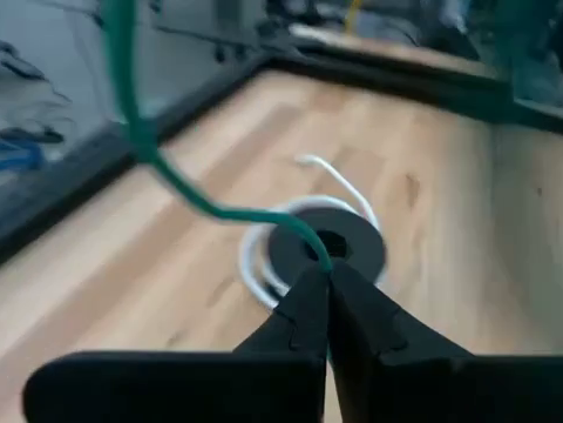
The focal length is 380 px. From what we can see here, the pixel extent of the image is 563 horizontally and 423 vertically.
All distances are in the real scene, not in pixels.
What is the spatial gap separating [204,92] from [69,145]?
154.8 cm

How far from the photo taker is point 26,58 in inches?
93.16

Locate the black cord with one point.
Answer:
(326, 246)

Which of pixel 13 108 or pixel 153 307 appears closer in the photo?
pixel 153 307

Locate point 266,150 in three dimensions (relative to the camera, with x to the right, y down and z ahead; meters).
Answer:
(-0.013, -0.053, 0.338)

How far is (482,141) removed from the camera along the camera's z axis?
361 mm

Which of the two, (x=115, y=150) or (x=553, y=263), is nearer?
(x=553, y=263)

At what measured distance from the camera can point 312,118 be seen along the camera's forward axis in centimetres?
38.5

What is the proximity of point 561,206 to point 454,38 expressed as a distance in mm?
1689

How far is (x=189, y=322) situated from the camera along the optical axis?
0.689 feet

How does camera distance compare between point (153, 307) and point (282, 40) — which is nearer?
point (153, 307)

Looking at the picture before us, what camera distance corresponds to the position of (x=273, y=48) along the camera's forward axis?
1.549 feet

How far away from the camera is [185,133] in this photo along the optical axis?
356mm

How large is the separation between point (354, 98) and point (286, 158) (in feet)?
0.470

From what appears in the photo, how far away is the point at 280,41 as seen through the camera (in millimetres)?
485

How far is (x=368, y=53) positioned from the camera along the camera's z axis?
18.52 inches

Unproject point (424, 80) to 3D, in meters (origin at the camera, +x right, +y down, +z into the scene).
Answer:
(0.162, -0.149, 0.427)

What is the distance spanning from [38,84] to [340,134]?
233.0 centimetres
